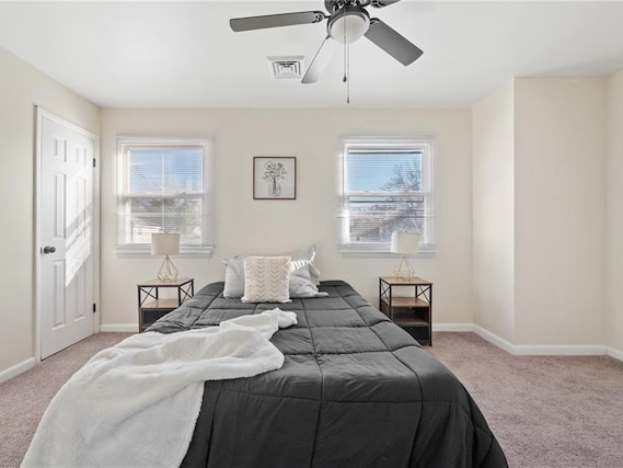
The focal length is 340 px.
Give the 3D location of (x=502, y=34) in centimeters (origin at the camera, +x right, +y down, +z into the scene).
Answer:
(137, -144, 246)

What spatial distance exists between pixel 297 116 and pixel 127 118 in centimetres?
191

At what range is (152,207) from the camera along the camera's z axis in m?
3.79

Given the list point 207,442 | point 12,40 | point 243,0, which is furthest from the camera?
point 12,40

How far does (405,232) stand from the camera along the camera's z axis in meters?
3.60

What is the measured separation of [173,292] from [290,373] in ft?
9.29

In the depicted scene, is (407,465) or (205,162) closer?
(407,465)

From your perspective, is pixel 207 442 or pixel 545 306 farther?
pixel 545 306

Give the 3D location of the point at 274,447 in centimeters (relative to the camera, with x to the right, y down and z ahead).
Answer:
(-14, 78, 123)

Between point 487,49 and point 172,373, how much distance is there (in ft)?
10.1

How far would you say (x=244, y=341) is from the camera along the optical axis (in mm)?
1508

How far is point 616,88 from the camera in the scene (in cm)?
310

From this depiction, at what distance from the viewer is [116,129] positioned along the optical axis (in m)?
3.78

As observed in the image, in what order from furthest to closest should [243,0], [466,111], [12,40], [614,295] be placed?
[466,111] > [614,295] > [12,40] > [243,0]

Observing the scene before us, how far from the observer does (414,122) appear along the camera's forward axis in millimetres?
3875

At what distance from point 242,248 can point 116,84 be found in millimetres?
2000

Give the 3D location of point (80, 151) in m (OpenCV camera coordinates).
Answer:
(-2.37, -0.84, 3.45)

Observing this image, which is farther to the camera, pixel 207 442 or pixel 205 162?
pixel 205 162

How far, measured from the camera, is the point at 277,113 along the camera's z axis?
12.5 ft

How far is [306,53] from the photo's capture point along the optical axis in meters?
2.68

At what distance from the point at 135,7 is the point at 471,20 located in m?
2.18

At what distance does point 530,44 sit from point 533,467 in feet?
9.21

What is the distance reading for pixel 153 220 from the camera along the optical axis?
12.5 ft
